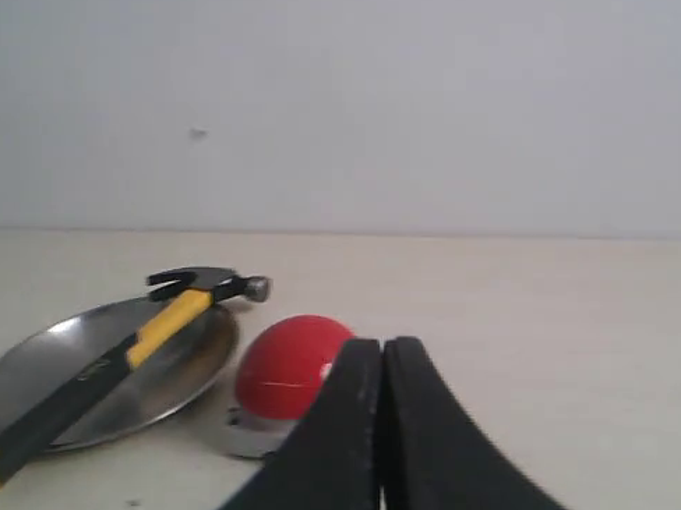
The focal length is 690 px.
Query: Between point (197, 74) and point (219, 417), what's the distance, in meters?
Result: 0.41
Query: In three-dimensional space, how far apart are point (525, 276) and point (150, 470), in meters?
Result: 0.36
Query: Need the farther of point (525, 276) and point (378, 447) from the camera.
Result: point (525, 276)
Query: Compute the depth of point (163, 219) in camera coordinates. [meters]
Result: 0.87
